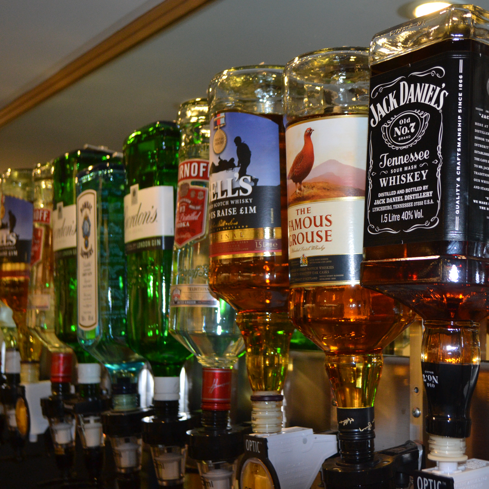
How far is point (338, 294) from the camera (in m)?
0.678
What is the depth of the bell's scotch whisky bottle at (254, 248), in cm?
82.2
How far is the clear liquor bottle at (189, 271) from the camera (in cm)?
92.2
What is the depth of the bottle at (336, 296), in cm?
73.1
